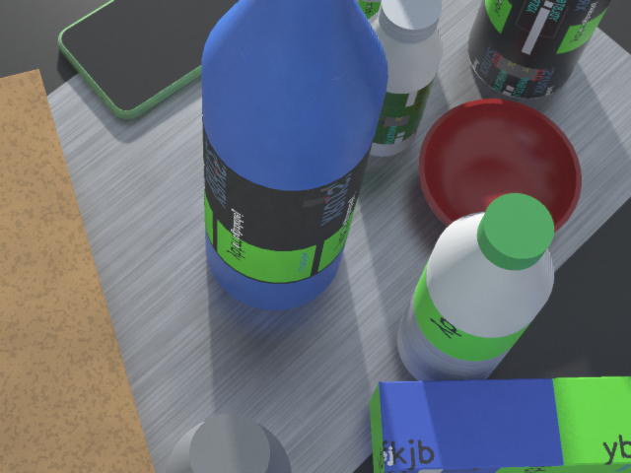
Input: I want to know how far the bottle at pixel (x=478, y=291) is from the camera. Give it in centimeters. Number only.
Output: 49.4
Input: The spot at (x=546, y=457) or the spot at (x=188, y=76): which one is farther away from the camera?
Output: spot at (x=188, y=76)
Input: How far from the bottle at pixel (x=478, y=291) is the bowl at pixel (x=497, y=161)? Give it in centimeters. Number only.
Output: 18.1
Input: Estimate how far from the lens the bowl at pixel (x=497, y=161) is. Give it in centimeters. Number only.
Output: 65.8
